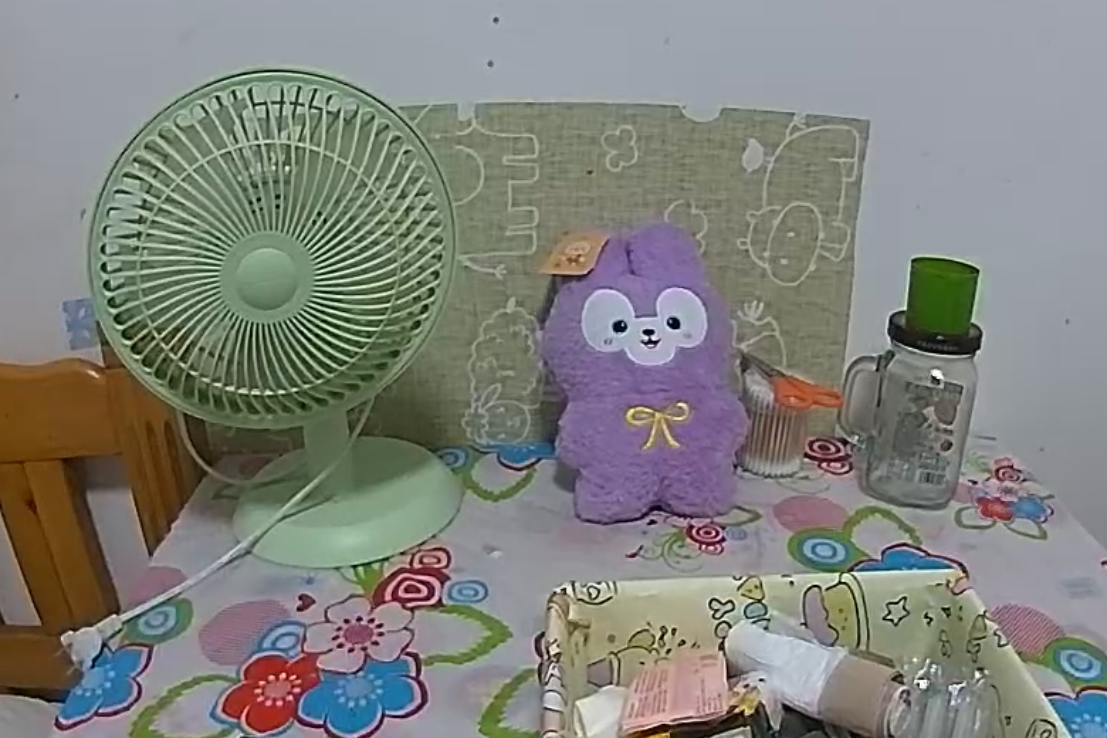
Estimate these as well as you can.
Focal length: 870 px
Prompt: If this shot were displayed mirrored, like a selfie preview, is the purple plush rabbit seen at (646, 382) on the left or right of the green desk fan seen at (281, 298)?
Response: left

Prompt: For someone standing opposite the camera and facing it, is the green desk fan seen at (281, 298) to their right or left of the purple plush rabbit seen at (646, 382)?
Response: right

